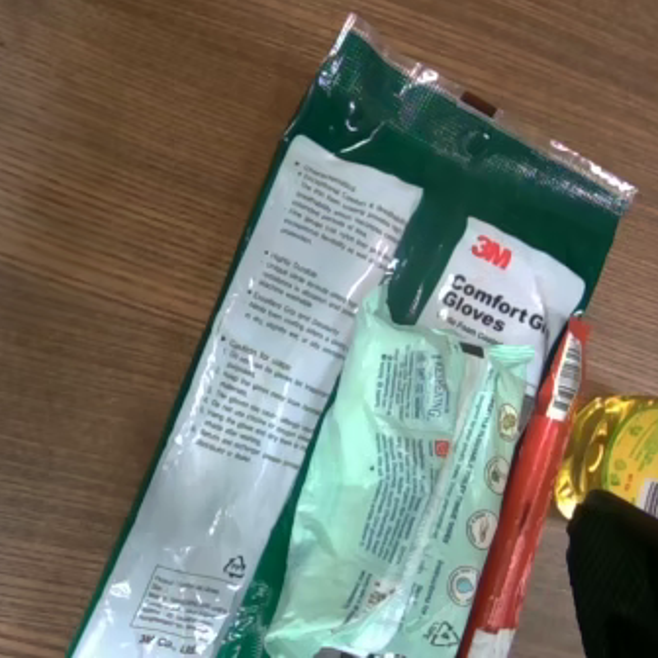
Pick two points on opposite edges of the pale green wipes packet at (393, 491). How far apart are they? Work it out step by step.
Physical span ≈ 6.3 cm
Endpoints: (311, 467), (496, 522)
Span in pixels = sqrt((496 - 311)^2 + (522 - 467)^2) = 193 px
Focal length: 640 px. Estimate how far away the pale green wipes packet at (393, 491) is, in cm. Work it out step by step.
Depth = focal length * physical span / span in pixels = 640 * 6.3 / 193 = 20.9 cm
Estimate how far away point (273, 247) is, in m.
0.223
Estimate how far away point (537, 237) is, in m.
0.242
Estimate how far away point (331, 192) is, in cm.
22.7
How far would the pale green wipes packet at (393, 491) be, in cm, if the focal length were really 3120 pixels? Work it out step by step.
Depth = focal length * physical span / span in pixels = 3120 * 6.3 / 193 = 101.8 cm
